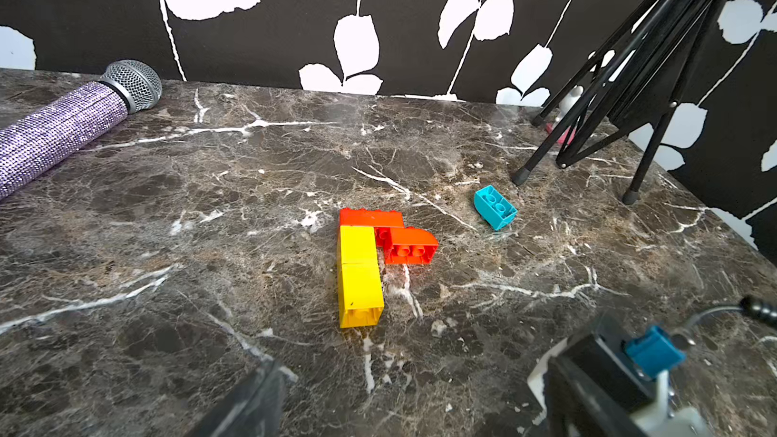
1. Would the microphone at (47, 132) have to move leftward in the picture to reach its centre?
no
2. After the yellow brick at (361, 302) and the microphone trade places, the yellow brick at (361, 302) ends up on which side of where it started in the image, right or left?
left
